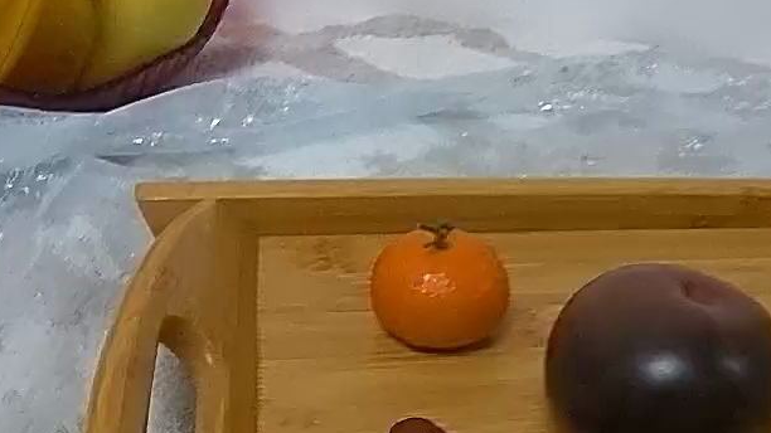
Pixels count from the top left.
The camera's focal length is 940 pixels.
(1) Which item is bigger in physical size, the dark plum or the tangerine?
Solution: dark plum
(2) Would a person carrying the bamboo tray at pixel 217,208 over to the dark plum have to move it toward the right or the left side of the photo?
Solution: right
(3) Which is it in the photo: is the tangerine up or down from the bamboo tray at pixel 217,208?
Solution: down
